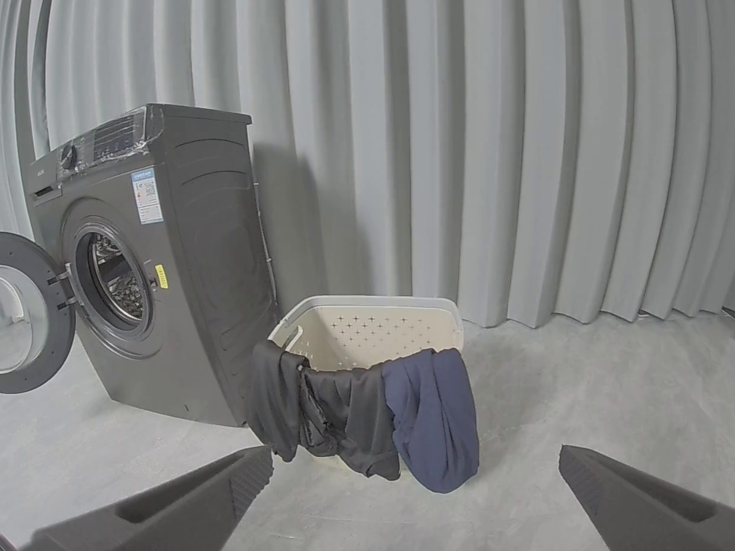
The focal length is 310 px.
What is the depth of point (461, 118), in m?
0.955
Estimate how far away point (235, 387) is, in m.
0.762
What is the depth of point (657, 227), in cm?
100.3
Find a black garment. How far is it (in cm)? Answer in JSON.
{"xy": [331, 413], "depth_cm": 54.7}
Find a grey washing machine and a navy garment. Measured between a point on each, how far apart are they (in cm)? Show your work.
Grey washing machine: at (148, 257), depth ≈ 55.8 cm
Navy garment: at (429, 400), depth ≈ 48.2 cm
Difference in the image plane ≈ 65.7 cm
Depth difference = 55.8 − 48.2 = 7.6 cm
Total distance = √(difference in the image plane² + depth difference²) = √(65.7² + 7.6²) = 66.1 cm
